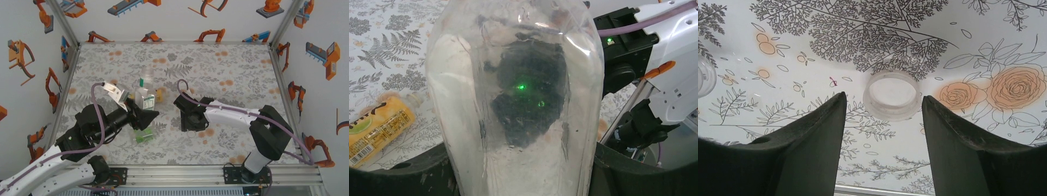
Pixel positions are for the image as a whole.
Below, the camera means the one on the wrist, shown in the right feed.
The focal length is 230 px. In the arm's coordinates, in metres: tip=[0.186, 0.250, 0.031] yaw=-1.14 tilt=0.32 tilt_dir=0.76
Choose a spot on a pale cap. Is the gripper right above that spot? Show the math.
Pale cap: at (892, 94)
Where the gripper would land: (887, 79)
Gap right in the image: about 0.004 m
Gap up in the image: about -0.013 m
Image right, in the arm's axes = (cos(yaw), sin(yaw)) = (cos(-1.14), sin(-1.14)) = (0.418, -0.909)
Image up, in the arm's axes = (-sin(yaw), cos(yaw)) = (0.909, 0.418)
Move = gap right * image right + gap up * image up = 0.004 * (0.418, -0.909) + (-0.013) * (0.909, 0.418) = (-0.010, -0.009) m
Goal = tip + move = (0.186, 0.250) + (-0.010, -0.009) = (0.176, 0.241) m
Length of the move = sqrt((-0.010)^2 + (-0.009)^2) = 0.013 m
Lined up (within 0.02 m)? 0.013 < 0.02, so yes
